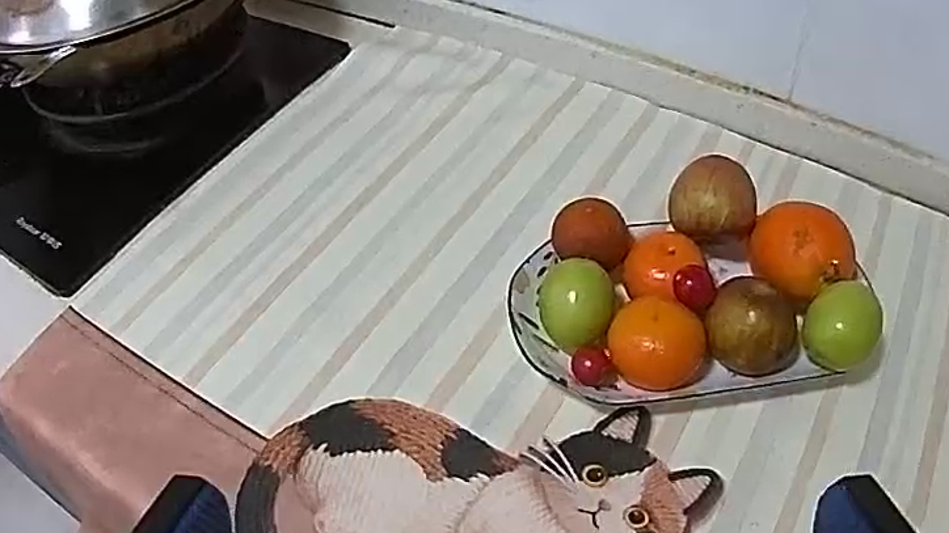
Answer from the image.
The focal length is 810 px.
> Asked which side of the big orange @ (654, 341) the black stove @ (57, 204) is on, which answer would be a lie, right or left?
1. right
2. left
1
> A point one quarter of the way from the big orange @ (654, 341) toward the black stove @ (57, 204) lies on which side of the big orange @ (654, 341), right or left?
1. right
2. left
2
